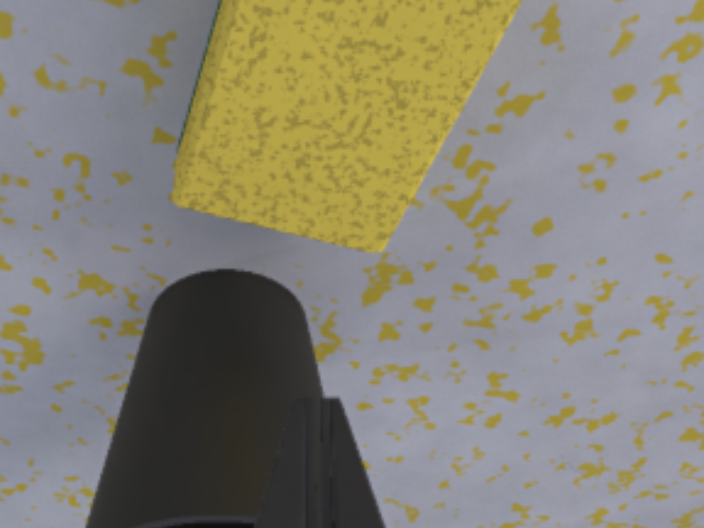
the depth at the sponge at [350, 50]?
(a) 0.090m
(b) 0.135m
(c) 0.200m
c
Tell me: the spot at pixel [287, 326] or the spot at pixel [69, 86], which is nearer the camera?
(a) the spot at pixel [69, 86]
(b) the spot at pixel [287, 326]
a
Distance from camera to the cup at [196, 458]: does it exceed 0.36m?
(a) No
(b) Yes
a
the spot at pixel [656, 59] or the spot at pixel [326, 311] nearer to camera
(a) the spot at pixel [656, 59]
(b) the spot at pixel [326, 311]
a
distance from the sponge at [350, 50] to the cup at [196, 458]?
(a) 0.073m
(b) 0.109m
b
